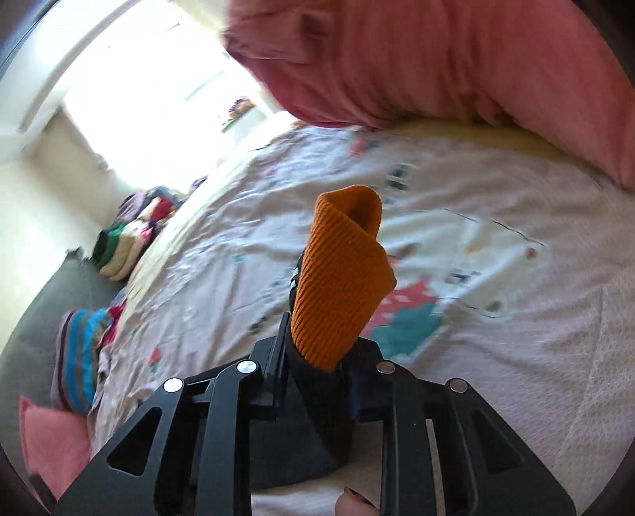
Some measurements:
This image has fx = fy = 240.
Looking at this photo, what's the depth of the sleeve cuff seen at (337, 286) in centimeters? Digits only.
7
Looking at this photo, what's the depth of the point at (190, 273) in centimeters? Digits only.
50
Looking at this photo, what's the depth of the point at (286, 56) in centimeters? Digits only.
26
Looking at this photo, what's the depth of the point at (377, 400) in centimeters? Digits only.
6
